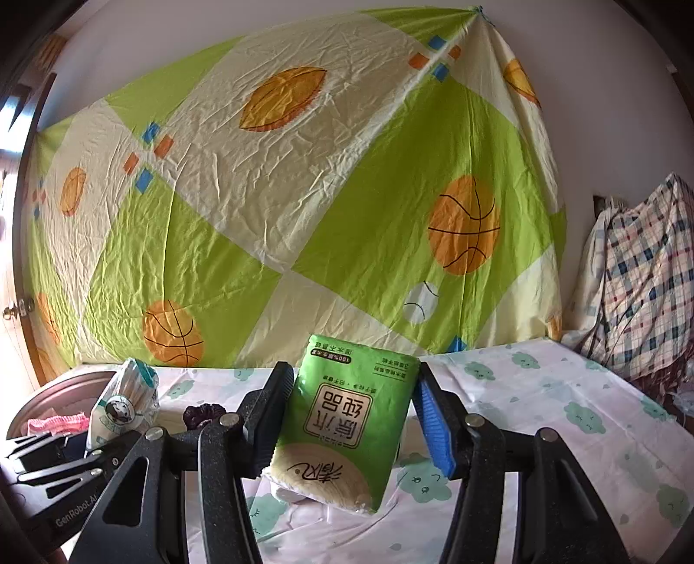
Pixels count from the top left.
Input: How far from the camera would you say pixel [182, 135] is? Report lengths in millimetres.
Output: That's 330 mm.
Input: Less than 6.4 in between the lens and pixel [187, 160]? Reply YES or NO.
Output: NO
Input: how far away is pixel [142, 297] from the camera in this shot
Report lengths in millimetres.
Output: Depth: 389 mm.
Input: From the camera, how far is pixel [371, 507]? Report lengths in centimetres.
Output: Maybe 7.6 cm.
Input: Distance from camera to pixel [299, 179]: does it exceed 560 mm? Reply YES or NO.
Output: NO
